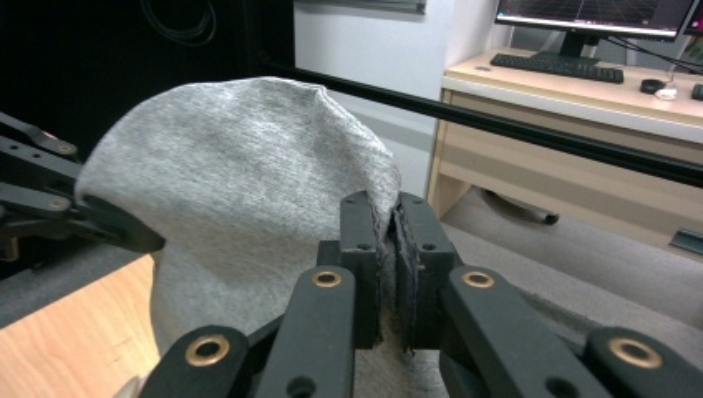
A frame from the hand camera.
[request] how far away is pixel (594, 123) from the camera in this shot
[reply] roughly 1.05m
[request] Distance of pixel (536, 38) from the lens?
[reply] roughly 1.68m
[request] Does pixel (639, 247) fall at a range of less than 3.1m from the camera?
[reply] yes
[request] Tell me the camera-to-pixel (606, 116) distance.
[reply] roughly 1.02m
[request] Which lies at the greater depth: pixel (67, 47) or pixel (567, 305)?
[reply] pixel (567, 305)
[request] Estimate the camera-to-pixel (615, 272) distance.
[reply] roughly 1.46m
